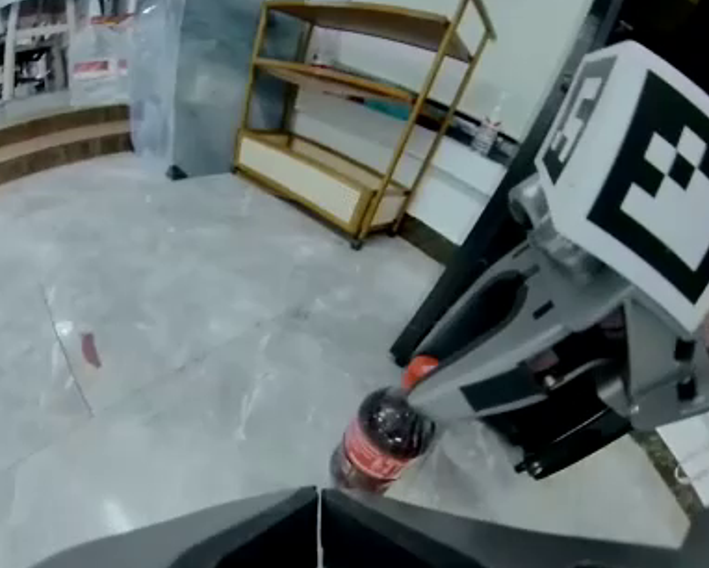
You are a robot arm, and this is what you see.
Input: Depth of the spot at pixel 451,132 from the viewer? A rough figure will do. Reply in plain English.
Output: Looking through the camera, the spot at pixel 451,132 is about 1118 mm away.
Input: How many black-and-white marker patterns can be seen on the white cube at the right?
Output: Two marker patterns are visible on the cube.
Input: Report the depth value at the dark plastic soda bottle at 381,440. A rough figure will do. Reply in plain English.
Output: Measured from the camera, the dark plastic soda bottle at 381,440 is 183 mm away.
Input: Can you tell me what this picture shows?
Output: A gripper-mounted camera looks over a shiny pale grey floor where a dark soda bottle with a red label stands near another grey gripper carrying a marker cube, with a gold-framed shelf rack against the wall behind.
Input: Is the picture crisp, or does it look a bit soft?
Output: It looks somewhat soft and blurry, with fine details smeared.
